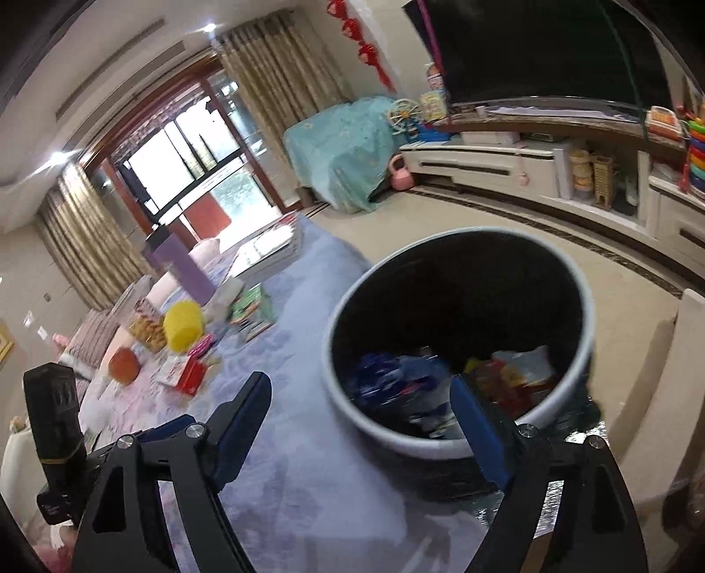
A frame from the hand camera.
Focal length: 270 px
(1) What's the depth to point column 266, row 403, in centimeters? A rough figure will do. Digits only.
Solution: 10
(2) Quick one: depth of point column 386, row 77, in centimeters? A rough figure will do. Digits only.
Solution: 141
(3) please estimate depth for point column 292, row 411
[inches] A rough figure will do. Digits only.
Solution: 8
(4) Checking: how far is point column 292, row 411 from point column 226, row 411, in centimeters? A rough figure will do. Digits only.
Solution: 13
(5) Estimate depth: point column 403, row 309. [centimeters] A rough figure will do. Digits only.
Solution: 26
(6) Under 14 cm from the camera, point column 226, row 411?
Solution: yep
